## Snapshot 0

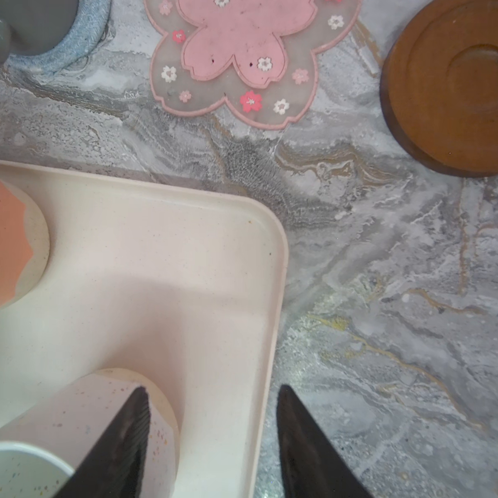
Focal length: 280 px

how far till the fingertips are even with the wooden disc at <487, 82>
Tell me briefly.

Roughly 13.2 cm ahead of the tips.

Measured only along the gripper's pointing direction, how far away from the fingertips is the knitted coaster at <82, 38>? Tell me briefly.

It's 19.4 cm.

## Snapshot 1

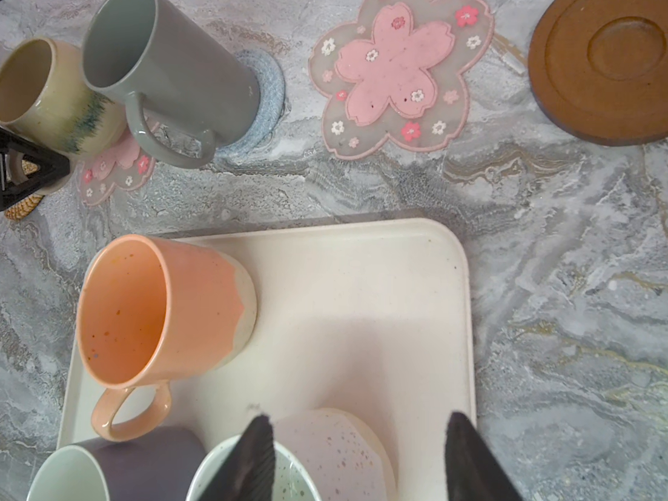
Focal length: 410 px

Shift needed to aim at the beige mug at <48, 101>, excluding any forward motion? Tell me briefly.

Move 26.4 cm to the left and 0.2 cm up.

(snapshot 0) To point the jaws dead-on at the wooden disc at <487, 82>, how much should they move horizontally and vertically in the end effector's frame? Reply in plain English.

17.3 cm to the right and 9.3 cm up in the gripper frame.

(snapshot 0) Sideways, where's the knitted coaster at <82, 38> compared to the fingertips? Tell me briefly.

Best guess: 9.4 cm to the left.

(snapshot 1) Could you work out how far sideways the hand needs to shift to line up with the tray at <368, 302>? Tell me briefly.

Estimate: 1.2 cm to the right.

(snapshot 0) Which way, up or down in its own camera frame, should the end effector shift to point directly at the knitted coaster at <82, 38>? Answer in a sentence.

Shift up, then it points at the knitted coaster at <82, 38>.

